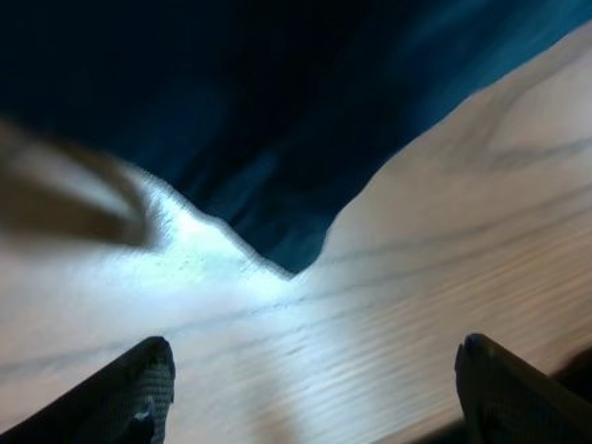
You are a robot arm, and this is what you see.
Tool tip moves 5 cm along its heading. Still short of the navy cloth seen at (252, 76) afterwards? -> no
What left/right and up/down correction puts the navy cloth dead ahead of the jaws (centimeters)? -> 1 cm to the left and 5 cm up
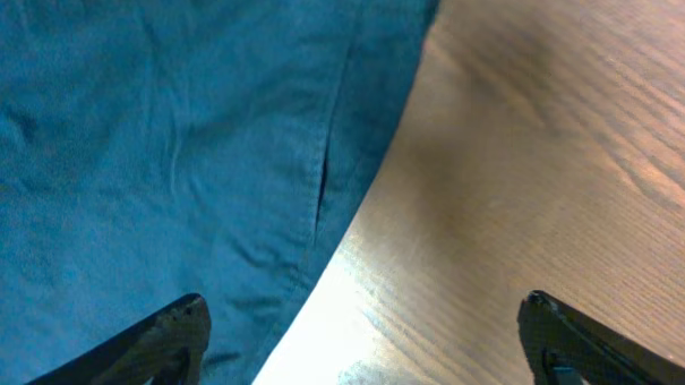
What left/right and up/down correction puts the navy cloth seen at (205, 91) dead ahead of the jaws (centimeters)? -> 11 cm to the left and 2 cm up
